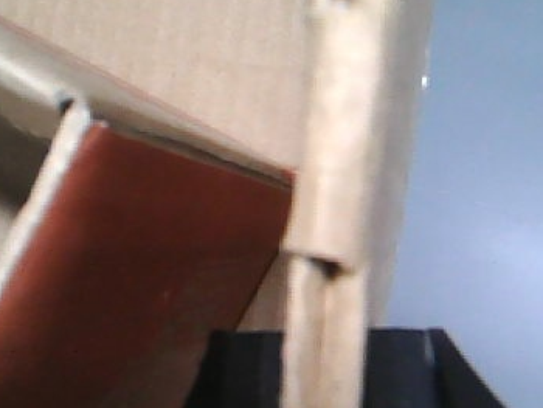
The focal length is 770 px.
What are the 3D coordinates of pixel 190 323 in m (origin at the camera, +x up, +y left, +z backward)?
(-0.025, 0.017, -0.164)

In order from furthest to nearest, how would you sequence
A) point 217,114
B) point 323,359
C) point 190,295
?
point 217,114
point 190,295
point 323,359

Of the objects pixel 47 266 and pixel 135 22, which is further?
pixel 135 22

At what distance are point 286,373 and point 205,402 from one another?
1.3 cm

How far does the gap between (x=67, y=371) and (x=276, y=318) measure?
0.108m

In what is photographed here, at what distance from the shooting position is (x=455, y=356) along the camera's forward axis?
0.323 feet

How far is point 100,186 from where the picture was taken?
0.108m

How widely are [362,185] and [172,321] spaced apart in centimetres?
7.2

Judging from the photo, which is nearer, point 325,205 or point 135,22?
point 325,205

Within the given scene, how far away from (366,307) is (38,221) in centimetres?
4.4

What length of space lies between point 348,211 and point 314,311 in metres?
0.012

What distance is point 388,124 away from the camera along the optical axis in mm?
107

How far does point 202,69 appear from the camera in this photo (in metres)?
0.261

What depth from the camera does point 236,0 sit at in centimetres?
25.8

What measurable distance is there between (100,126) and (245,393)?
0.040 metres

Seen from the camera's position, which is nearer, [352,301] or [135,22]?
[352,301]

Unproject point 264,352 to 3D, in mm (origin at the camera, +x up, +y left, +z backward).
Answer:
(-19, 1, -97)

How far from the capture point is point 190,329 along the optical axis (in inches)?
6.54

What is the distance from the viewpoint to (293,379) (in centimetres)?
8.7

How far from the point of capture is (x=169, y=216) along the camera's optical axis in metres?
0.129

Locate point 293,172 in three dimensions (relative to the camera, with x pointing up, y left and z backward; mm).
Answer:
(10, -7, -241)

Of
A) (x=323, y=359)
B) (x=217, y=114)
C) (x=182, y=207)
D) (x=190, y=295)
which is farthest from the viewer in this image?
(x=217, y=114)

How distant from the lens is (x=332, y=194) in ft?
0.294
